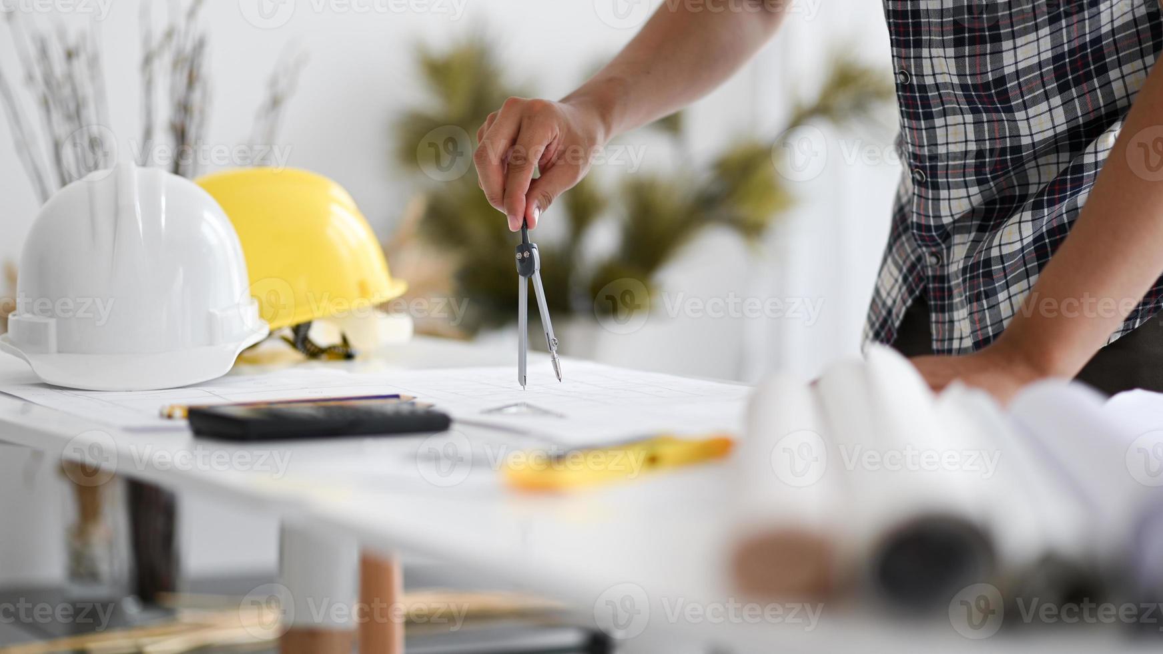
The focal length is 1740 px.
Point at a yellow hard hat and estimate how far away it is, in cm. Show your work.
Pixel: (303, 245)
Edges: (219, 172), (370, 307)
Size in the image = √((370 − 219)² + (307 − 172)²) = 203 px
Physical size ≈ 16.4 cm
Distance from the camera = focal length × physical size ÷ size in the image = 1740 × 16.4 ÷ 203 = 140.6 cm
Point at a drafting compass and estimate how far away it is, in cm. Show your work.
Pixel: (522, 305)
Edges: (524, 222), (524, 388)
Size in the image = 388 − 222 = 166 px
Physical size ≈ 11.7 cm
Distance from the camera = focal length × physical size ÷ size in the image = 1740 × 11.7 ÷ 166 = 122.6 cm
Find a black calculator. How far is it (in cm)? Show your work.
Pixel: (315, 420)
Edges: (189, 422), (450, 418)
Size in the image = √((450 − 189)² + (422 − 418)²) = 261 px
Physical size ≈ 14.4 cm
Distance from the camera = focal length × physical size ÷ size in the image = 1740 × 14.4 ÷ 261 = 96.0 cm
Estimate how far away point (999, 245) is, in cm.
129.2
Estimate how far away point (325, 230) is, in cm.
141.9
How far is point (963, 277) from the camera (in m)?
1.327
